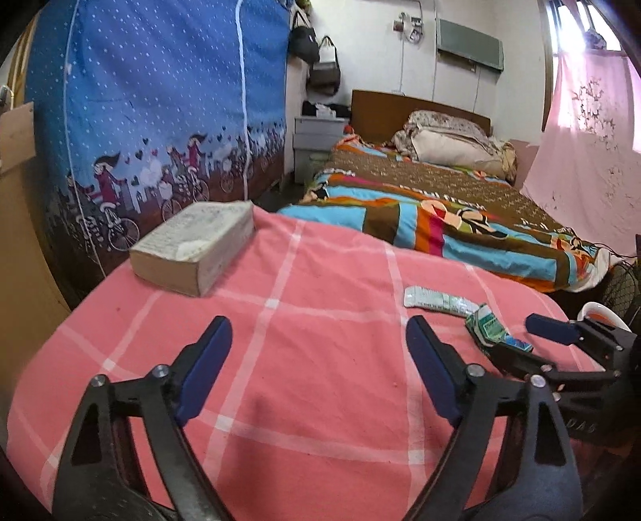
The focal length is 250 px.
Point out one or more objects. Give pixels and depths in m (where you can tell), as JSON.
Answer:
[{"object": "striped blanket", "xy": [441, 209]}, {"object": "thick worn book", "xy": [196, 241], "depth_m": 0.202}, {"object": "flat silvery wrapper", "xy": [439, 299], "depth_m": 0.191}, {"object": "pink checked cloth", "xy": [321, 401], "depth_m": 0.123}, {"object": "blue fabric wardrobe", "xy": [160, 100], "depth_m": 0.487}]

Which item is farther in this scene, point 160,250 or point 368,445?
point 160,250

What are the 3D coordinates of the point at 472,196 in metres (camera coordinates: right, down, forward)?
(0.732, -0.277, 0.965)

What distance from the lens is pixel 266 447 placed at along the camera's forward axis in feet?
0.317

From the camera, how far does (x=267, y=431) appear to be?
105mm

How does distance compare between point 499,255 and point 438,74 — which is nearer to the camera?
point 499,255

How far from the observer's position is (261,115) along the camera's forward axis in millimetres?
1110

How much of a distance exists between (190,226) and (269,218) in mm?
94

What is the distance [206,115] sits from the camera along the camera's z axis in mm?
693

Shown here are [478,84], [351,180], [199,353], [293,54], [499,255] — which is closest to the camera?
[199,353]

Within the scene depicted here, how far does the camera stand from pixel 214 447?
0.300 feet

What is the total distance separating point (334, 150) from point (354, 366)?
5.491 ft

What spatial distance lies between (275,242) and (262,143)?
1.116 m

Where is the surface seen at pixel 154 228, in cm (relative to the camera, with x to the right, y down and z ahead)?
(-46.7, -8.0, 60.0)

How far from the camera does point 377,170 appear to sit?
115.2 centimetres

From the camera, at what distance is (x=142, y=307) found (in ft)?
0.552

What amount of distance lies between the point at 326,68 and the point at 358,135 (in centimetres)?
75.4

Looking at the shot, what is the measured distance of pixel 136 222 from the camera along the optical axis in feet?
1.741
